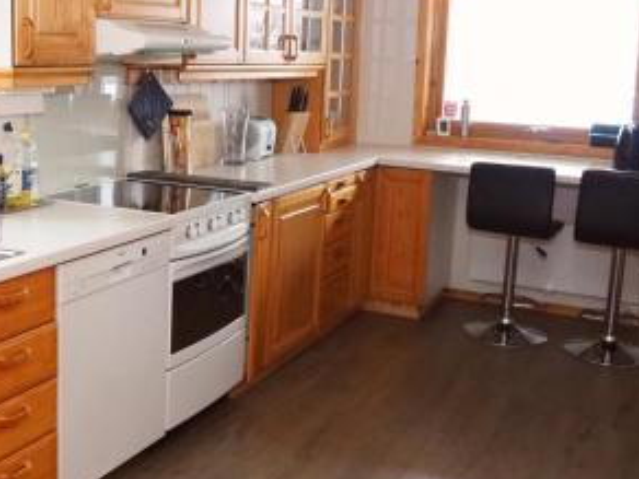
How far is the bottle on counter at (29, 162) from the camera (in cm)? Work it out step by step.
Endpoints: (28, 129), (30, 203)
Actual size ≈ 25.8 cm
Size in the image = √((30 - 28)² + (203 - 129)²) = 74 px
Focal length ≈ 910 px
Distance from the camera = focal length · actual size / size in the image = 910 · 25.8 / 74 = 317.3 cm
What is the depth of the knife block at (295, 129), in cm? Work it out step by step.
Endpoints: (297, 111), (293, 153)
Actual size ≈ 22.6 cm
Size in the image = √((297 - 293)² + (153 - 111)²) = 42 px
Distance from the camera = focal length · actual size / size in the image = 910 · 22.6 / 42 = 489.7 cm
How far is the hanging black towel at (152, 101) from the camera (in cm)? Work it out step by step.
Endpoints: (145, 70), (147, 140)
Actual size ≈ 29.5 cm
Size in the image = √((147 - 145)² + (140 - 70)²) = 70 px
Distance from the camera = focal length · actual size / size in the image = 910 · 29.5 / 70 = 383.5 cm
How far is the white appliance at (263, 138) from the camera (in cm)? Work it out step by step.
Endpoints: (258, 116), (258, 160)
Actual size ≈ 21.6 cm
Size in the image = 160 - 116 = 44 px
Distance from the camera = focal length · actual size / size in the image = 910 · 21.6 / 44 = 446.7 cm
